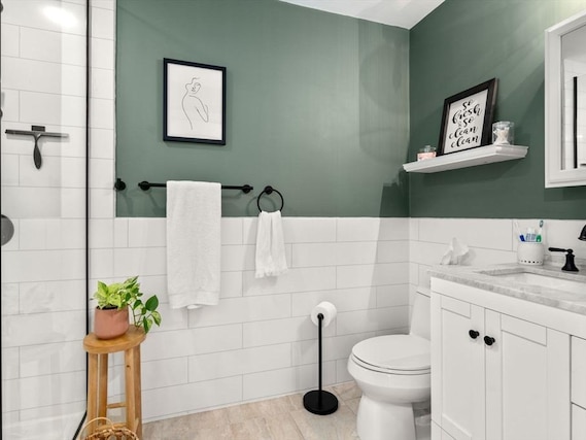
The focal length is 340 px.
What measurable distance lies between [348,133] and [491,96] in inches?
31.3

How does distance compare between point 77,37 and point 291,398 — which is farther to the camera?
point 291,398

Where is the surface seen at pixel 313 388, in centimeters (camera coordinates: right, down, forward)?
(13, 105, 215)

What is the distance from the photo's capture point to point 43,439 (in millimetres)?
1303

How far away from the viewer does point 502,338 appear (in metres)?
1.13

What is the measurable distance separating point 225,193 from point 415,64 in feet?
5.11

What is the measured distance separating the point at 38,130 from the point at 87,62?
0.60m

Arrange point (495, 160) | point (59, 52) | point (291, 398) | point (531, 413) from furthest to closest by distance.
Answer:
point (291, 398) > point (495, 160) > point (59, 52) > point (531, 413)

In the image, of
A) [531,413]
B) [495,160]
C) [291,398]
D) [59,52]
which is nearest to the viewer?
[531,413]

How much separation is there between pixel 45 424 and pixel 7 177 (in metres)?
0.97

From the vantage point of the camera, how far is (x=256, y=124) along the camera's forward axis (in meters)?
2.02

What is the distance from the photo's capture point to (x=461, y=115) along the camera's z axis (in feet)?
6.40

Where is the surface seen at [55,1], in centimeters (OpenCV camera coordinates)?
(-101, -92, 141)

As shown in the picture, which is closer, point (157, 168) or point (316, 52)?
point (157, 168)

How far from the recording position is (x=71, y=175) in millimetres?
1580

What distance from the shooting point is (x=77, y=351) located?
1.62 meters

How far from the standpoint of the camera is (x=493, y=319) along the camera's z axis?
1.16m

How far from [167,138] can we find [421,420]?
1.96m

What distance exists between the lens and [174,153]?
1.86m

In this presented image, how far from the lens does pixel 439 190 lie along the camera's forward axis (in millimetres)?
2148

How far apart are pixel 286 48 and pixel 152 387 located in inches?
81.9

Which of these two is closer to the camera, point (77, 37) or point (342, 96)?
point (77, 37)

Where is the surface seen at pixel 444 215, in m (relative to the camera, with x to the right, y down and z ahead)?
(0.91, -0.02, 2.12)
